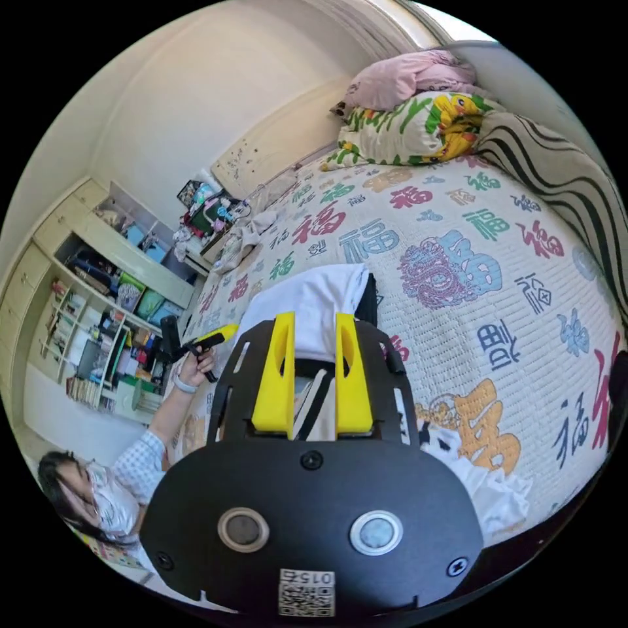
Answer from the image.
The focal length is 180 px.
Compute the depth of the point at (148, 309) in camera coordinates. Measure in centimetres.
I'd estimate 182.0 cm.
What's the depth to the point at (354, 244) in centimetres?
Its depth is about 45.3 cm.
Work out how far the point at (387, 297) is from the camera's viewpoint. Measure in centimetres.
That's 32.3 cm.
